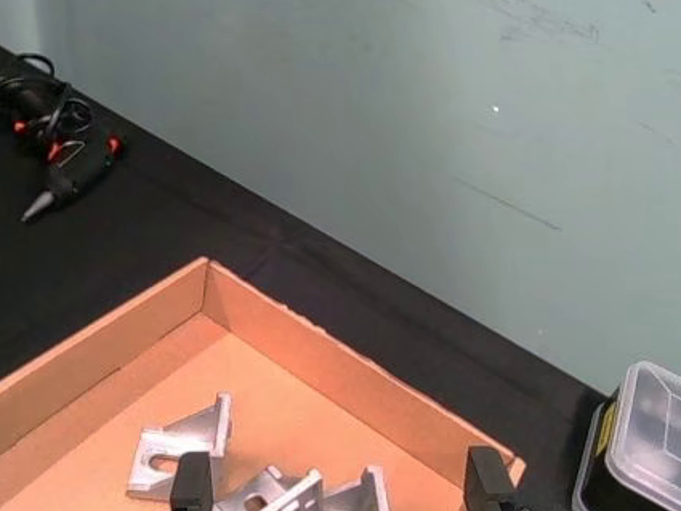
Q1. Report the depth value at the surface at 87,439. A rough figure will do.
A1. 29 cm

Q2. Say which is nearer to the lens: the surface at 516,382 or the surface at 178,441.
A2. the surface at 178,441

Q3. distance the surface at 87,439 and the surface at 148,450
A rough figure will do.
A3. 3 cm

Q4. Depth of the surface at 640,244 from the viewer? A rough figure will do.
A4. 62 cm

Q5. Is the surface at 680,402 nearer the camera than the surface at 148,450 is? Write 1 for yes and 0 for no.
A5. 0

Q6. Say the depth of the surface at 532,329. A rough figure will do.
A6. 73 cm

